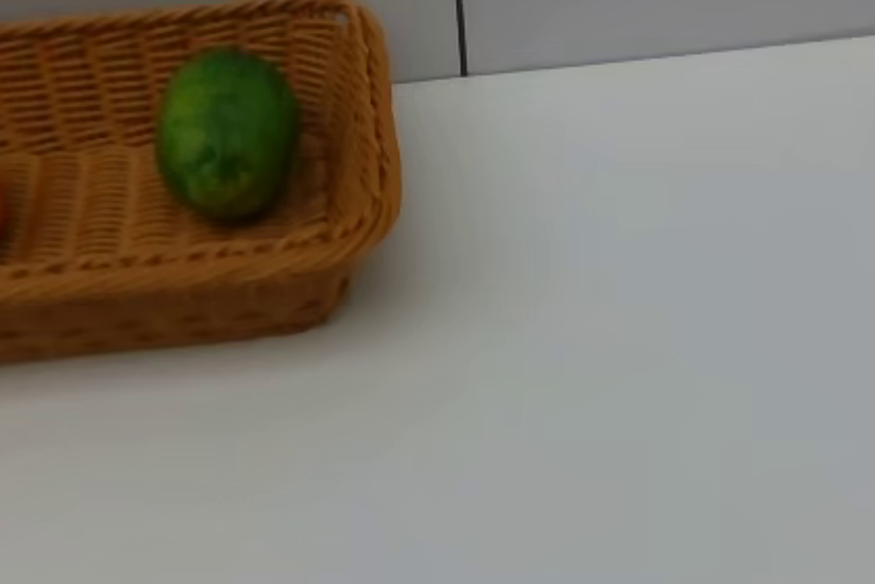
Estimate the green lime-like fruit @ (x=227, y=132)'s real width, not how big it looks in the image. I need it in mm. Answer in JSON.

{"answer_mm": 56}

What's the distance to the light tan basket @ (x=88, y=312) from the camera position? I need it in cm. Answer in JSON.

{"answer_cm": 47.3}

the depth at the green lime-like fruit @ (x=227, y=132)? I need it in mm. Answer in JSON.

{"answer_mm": 489}

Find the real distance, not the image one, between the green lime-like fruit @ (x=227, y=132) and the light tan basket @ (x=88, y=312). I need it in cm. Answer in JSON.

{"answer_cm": 8.7}

